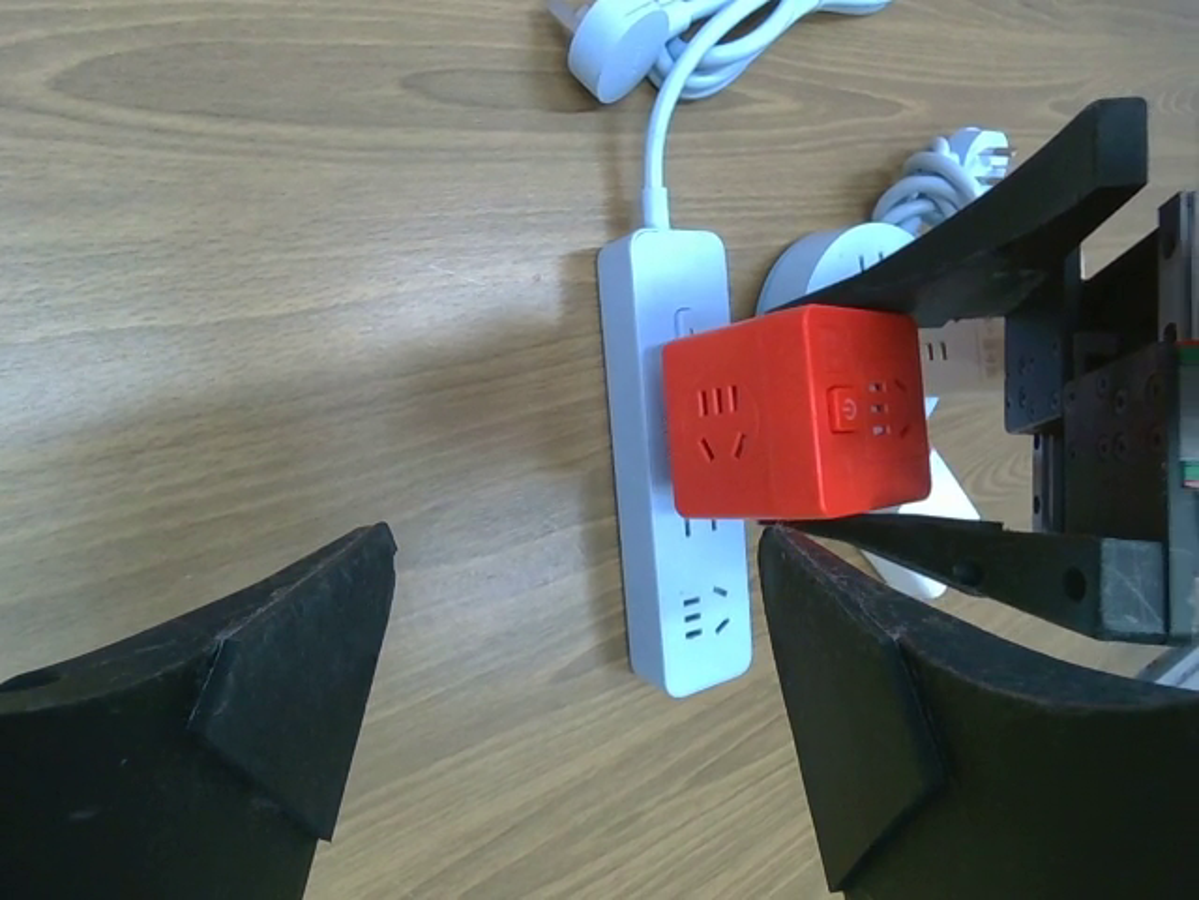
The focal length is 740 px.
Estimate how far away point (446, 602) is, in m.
0.255
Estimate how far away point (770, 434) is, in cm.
20.9
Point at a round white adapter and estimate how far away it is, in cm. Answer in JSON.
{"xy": [827, 257], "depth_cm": 30.1}
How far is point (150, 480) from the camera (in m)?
0.207
